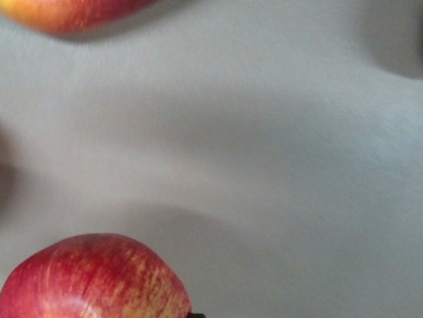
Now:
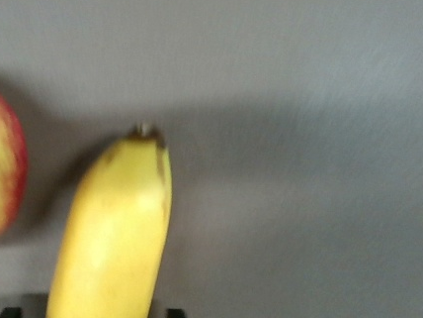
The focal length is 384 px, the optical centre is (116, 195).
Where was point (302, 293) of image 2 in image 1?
out of view
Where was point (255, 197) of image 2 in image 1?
[330, 281]
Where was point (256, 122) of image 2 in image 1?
[353, 237]
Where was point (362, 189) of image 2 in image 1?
[398, 301]
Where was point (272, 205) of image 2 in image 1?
[338, 289]
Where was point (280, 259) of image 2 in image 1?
out of view
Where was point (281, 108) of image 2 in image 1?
[373, 235]
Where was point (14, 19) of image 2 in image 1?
[232, 115]
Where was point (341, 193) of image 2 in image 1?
[384, 299]
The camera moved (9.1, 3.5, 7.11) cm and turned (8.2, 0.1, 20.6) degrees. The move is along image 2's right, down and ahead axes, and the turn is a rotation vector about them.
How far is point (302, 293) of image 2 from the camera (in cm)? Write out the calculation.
Same point in image 1: out of view, so can't triangulate
Depth: about 16.6 cm
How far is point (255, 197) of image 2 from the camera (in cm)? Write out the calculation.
Same point in image 1: (330, 281)
Lens distortion: small
Corrected for the turn = (330, 281) rotated by (-8.2, -0.1, -20.6) degrees = (362, 255)
Parallax in x = 362 - 255 = 107 px
Pixels from centre = 362 - 116 = 246 px
Depth = (focal length * move right - pixels from centre * move ahead) / parallax = (384 * 9.1 - 246 * 7.11) / 107 = (3494.4 - 1749.06) / 107 = 1745.34 / 107 = 16.3 cm
